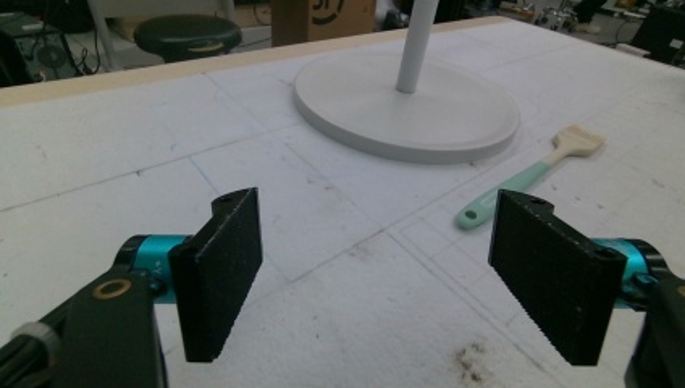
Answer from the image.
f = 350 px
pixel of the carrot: Can't see any carrot.
